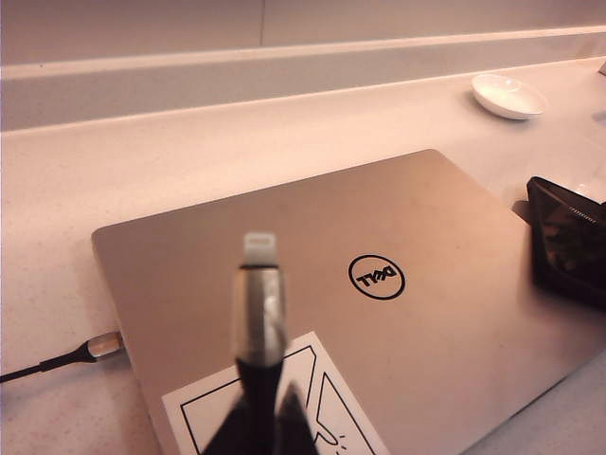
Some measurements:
Is the distance from the camera to the dish @ (508, 95) smaller than the distance from the camera to the point at (55, 308)? Return JSON.
Answer:
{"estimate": false}
Who is nearer to the camera, the point at (413, 82) or the point at (531, 356)? Return JSON.
Answer:
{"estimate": "point at (531, 356)"}
Is it the point at (546, 102) or the point at (564, 428) that's closer to the camera? Return JSON.
Answer:
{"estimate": "point at (564, 428)"}
how far the dish @ (508, 95) from the point at (564, 428)
Answer in mm. No need to be exact. Return JSON.
Answer:
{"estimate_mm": 466}
Depth reading at the point at (543, 192), in mm? No need to be exact. Return JSON.
Answer:
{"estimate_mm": 411}
What is the distance between the camera and the point at (234, 71), in mm? No need to be exact. Return JSON.
Answer:
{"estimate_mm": 449}
